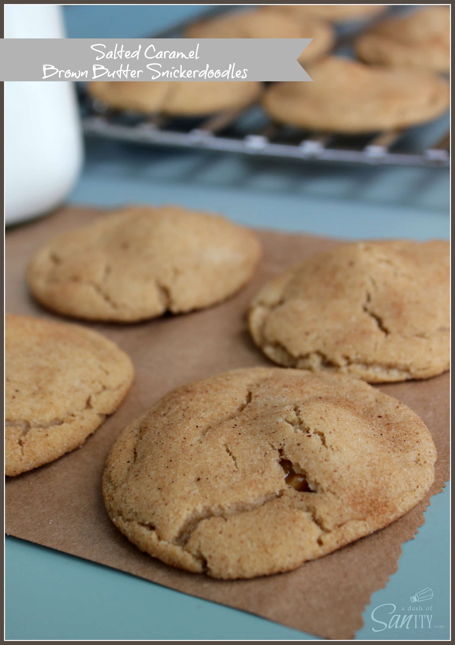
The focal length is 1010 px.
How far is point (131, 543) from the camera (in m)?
0.249
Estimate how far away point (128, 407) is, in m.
0.294
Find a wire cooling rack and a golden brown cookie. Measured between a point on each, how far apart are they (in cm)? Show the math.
Wire cooling rack: pixel (264, 130), depth ≈ 44.1 cm
Golden brown cookie: pixel (265, 471), depth ≈ 24.9 cm
Offset across the image ≈ 12.1 cm
Depth offset = 44.1 - 24.9 = 19.2 cm
Distance = √(offset across the image² + depth offset²) = √(12.1² + 19.2²) = 22.7 cm
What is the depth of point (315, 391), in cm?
27.1
